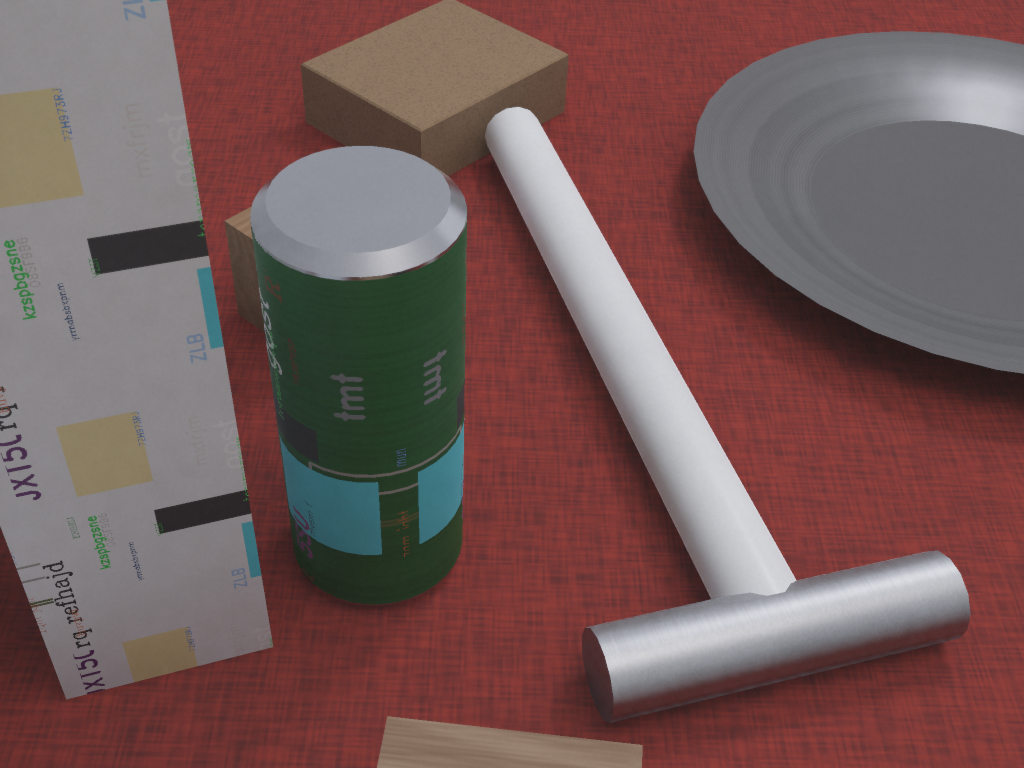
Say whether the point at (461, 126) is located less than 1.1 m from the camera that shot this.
Yes.
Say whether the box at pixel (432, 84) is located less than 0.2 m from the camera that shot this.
No.
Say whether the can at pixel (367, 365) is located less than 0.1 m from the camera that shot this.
No.
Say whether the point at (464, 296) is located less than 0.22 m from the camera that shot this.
No.
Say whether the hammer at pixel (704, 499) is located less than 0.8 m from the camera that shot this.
Yes.
